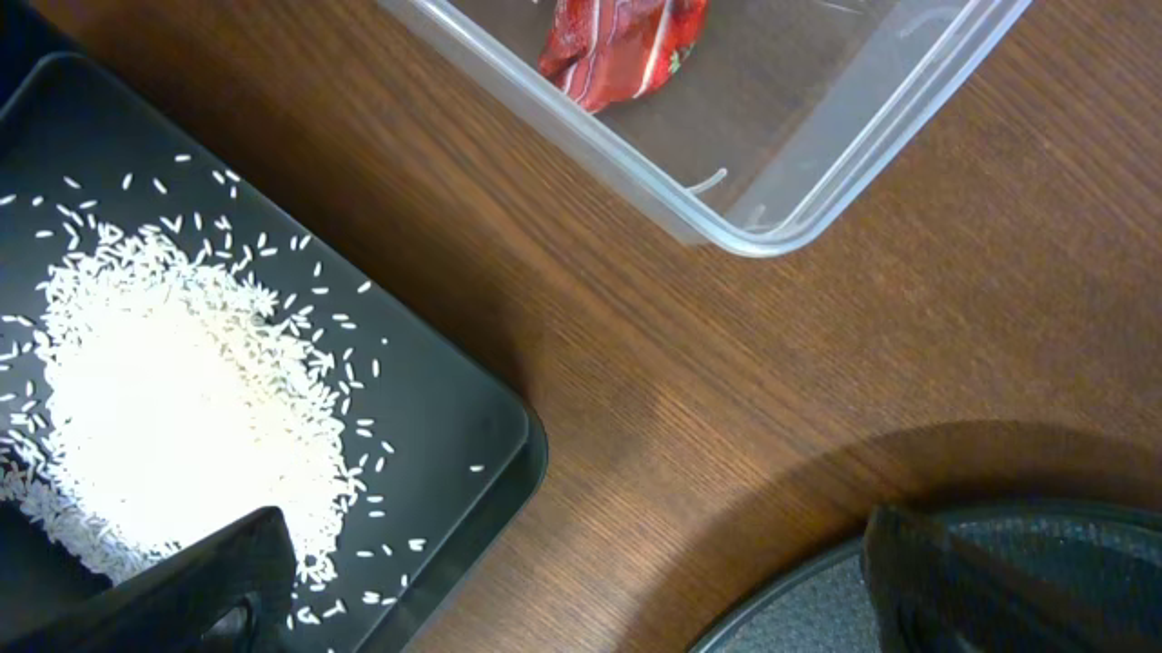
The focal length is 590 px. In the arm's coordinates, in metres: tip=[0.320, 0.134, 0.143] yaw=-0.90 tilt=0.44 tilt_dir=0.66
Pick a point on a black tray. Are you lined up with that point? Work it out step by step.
Black tray: at (82, 129)
Going straight down, the gripper lands at: (579, 401)
Error right in the image ≈ -0.202 m
Error up in the image ≈ 0.109 m
Image right, in the arm's axes = (cos(yaw), sin(yaw)) = (cos(-0.90), sin(-0.90)) = (0.622, -0.783)
Image up, in the arm's axes = (-sin(yaw), cos(yaw)) = (0.783, 0.622)
Move = error right · image right + error up · image up = -0.202 · (0.622, -0.783) + 0.109 · (0.783, 0.622) = (-0.040, 0.226) m
New position = tip + move = (0.320, 0.134) + (-0.040, 0.226) = (0.280, 0.360) m
Distance to move = √((-0.040)² + 0.226²) = 0.230 m
Lined up (within 0.02 m)? 0.230 ≥ 0.02, so no
